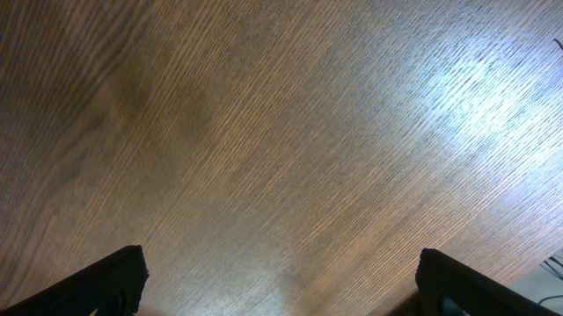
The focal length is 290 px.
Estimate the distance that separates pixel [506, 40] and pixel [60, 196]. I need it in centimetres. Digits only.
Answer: 34.4
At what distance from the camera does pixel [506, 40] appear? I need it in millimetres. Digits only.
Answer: 184
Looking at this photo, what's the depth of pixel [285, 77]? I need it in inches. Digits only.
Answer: 7.6
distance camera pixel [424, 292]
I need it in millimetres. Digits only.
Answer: 90
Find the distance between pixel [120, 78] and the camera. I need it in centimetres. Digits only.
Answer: 19.1
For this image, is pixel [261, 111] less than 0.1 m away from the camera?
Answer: No.
